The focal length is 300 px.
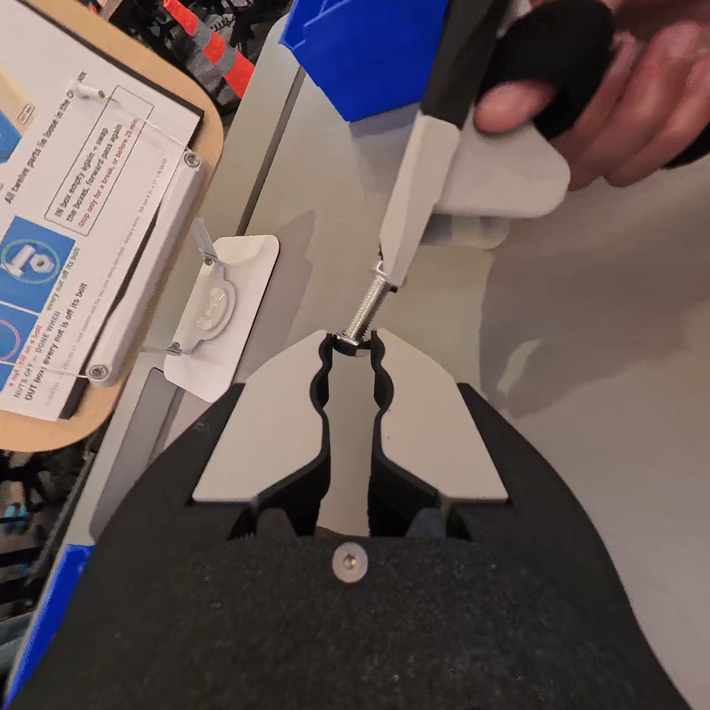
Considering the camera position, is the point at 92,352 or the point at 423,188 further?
the point at 92,352

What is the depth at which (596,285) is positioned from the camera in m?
0.19

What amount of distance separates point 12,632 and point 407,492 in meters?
1.39

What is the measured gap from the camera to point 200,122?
0.27m

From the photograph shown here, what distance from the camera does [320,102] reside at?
16.45 inches

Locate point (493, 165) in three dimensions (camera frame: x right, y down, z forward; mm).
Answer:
(49, -67, 105)

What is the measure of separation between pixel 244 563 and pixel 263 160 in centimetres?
54.4

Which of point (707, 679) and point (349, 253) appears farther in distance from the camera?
point (349, 253)

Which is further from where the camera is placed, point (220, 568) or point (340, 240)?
point (340, 240)

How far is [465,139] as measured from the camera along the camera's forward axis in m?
0.10

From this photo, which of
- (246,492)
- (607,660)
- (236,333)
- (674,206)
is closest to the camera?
(607,660)

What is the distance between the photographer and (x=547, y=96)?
3.70 inches

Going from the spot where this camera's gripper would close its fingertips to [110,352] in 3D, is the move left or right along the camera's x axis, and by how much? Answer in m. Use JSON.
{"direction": "left", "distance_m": 0.189}

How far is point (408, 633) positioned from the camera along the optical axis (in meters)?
0.04

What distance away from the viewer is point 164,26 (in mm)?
3028

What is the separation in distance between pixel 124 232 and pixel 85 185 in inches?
1.60

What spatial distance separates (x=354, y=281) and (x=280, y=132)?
1.072ft

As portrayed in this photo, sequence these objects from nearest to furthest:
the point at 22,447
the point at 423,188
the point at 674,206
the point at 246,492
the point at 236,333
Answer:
1. the point at 246,492
2. the point at 423,188
3. the point at 674,206
4. the point at 22,447
5. the point at 236,333

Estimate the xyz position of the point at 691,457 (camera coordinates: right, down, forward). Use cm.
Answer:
(16.8, 5.1, 14.9)

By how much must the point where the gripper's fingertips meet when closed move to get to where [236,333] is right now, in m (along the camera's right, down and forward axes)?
(-0.147, -0.017, 0.229)

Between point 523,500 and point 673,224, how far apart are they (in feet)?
0.72

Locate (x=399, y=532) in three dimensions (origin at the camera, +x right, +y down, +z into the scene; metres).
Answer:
(0.032, 0.127, 0.213)

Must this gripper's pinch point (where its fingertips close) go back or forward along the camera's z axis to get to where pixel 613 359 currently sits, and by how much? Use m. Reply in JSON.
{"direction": "forward", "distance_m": 0.032}

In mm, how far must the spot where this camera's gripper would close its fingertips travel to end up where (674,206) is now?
212

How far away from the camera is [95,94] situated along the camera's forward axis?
0.23 metres

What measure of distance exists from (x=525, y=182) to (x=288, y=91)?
1.771 ft

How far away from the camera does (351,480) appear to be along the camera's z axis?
24.3cm
